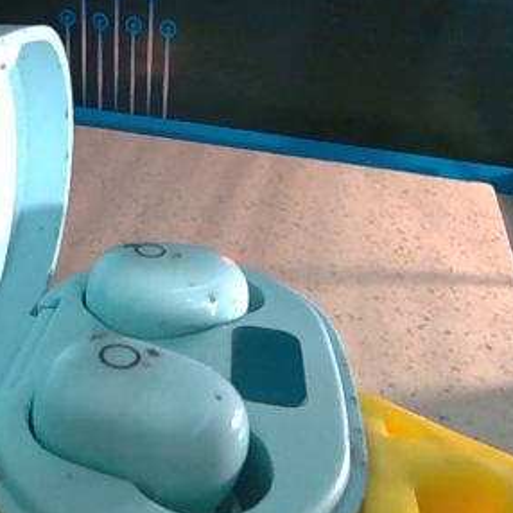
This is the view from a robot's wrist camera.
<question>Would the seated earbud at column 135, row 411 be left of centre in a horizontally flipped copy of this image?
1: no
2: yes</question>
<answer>1</answer>
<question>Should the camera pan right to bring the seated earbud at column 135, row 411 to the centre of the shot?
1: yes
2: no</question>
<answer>2</answer>
